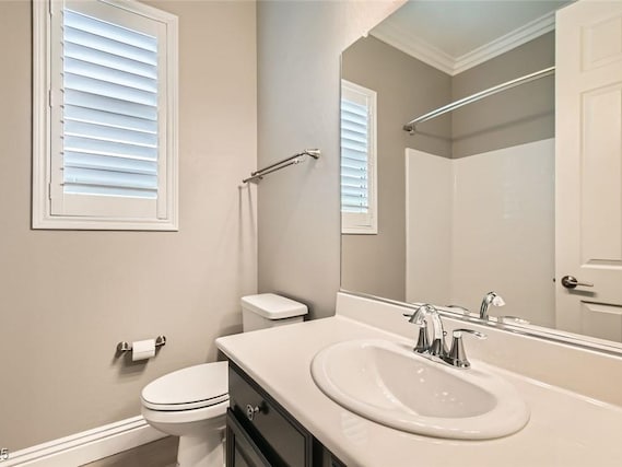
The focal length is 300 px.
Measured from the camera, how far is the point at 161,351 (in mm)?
1582

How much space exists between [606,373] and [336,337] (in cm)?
64

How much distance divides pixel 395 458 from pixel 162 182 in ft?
5.24

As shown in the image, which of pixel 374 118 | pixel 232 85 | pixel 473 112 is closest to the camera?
pixel 473 112

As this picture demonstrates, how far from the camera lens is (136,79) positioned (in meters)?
1.51

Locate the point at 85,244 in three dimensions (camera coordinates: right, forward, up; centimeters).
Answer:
(-111, 140, -5)

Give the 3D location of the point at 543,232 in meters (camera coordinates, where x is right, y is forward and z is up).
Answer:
(0.56, 0.75, 0.00)

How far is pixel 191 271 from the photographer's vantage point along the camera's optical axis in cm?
168

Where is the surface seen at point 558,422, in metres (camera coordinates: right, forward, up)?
(0.44, 0.55, -0.34)

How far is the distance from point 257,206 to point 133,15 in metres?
1.19

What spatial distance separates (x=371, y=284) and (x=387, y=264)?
0.36ft

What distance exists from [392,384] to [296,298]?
775 mm

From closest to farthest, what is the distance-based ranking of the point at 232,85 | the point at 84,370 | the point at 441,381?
the point at 441,381 < the point at 84,370 < the point at 232,85

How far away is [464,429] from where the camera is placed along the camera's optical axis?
19.6 inches

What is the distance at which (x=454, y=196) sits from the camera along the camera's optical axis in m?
0.93

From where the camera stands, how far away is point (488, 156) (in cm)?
85

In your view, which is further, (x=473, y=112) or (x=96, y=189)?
(x=96, y=189)

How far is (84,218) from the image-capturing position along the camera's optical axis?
4.55 ft

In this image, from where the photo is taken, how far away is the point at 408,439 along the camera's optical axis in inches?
19.1

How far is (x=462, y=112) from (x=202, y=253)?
1445mm

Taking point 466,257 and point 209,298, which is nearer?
point 466,257

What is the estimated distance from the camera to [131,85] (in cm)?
150

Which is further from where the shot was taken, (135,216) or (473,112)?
(135,216)
